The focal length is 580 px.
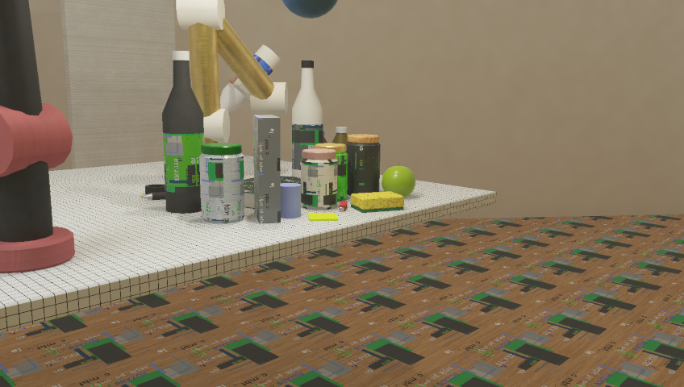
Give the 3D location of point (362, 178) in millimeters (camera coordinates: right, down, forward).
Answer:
(45, -33, 1284)

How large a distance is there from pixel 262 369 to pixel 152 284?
1.392 metres

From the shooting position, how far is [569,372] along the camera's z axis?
206.3 centimetres

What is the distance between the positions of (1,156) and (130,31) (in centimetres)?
201.0

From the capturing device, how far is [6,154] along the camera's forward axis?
71.3 cm

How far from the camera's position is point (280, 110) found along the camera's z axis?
1.522 m

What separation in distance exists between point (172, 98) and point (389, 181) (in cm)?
47.9

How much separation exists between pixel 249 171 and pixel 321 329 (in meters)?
0.984

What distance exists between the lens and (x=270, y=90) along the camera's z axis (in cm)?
149.7

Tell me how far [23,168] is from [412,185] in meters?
0.767

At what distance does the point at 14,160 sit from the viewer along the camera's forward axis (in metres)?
0.717

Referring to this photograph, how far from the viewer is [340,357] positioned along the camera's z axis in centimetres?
215.7

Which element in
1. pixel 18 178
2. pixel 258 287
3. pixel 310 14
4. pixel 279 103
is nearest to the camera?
pixel 310 14

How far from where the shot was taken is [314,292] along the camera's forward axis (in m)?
2.842

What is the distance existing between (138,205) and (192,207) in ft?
0.448

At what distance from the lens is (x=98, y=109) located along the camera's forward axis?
8.175 feet

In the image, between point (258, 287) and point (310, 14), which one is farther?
point (258, 287)

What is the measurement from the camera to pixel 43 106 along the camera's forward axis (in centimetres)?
78.3

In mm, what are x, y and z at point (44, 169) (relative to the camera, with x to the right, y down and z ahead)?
(-394, -32, 773)

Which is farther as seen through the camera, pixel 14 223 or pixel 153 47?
pixel 153 47

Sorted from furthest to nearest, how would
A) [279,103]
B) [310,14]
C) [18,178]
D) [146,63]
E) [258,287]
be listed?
[258,287] > [146,63] > [279,103] > [18,178] > [310,14]

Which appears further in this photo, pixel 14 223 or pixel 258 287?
pixel 258 287

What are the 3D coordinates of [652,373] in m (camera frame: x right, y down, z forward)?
(1.097, 0.638, 2.065)
